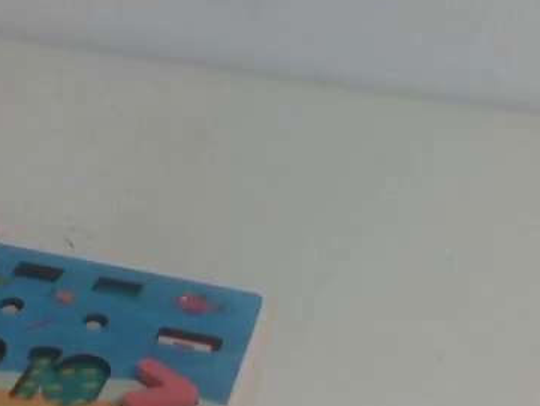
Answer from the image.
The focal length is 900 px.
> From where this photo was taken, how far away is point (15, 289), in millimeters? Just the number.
491
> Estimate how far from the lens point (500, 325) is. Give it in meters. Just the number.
0.516
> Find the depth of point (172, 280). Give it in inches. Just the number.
20.3
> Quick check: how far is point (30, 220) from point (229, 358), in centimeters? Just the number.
17.6
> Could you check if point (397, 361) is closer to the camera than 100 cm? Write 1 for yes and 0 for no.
1
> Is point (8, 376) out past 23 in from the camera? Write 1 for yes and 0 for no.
0
